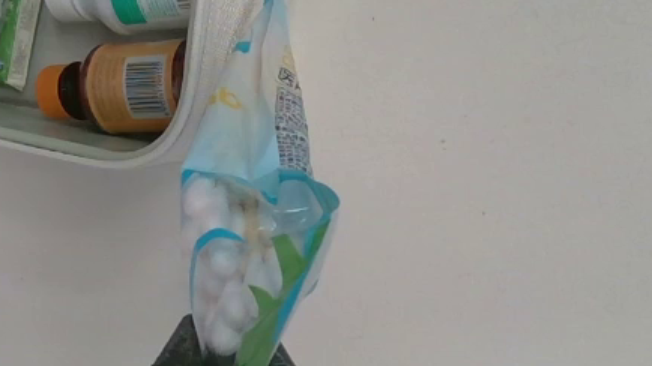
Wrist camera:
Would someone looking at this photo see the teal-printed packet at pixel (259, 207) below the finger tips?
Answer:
no
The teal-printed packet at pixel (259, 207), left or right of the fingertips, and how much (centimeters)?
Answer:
right: 0.7
